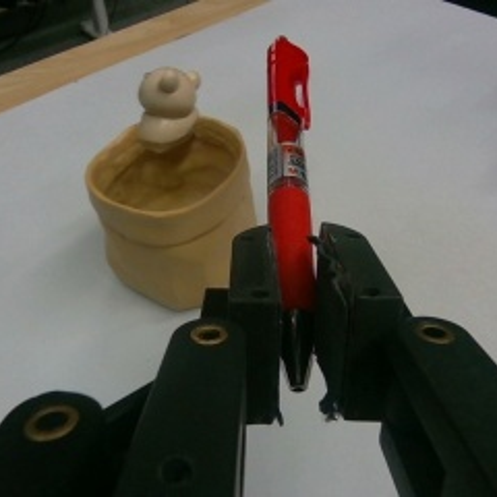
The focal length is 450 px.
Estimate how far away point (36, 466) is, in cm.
5.2
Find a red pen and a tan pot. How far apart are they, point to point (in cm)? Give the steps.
Red pen: at (286, 56), depth: about 16.3 cm
Tan pot: at (170, 197), depth: about 27.3 cm
Difference across the image: about 7.3 cm
Depth difference = 27.3 - 16.3 = 11.0 cm
Distance = sqrt(difference across the image^2 + depth difference^2) = sqrt(7.3^2 + 11.0^2) = 13.2 cm
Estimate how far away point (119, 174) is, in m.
0.226
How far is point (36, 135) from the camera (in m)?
0.351
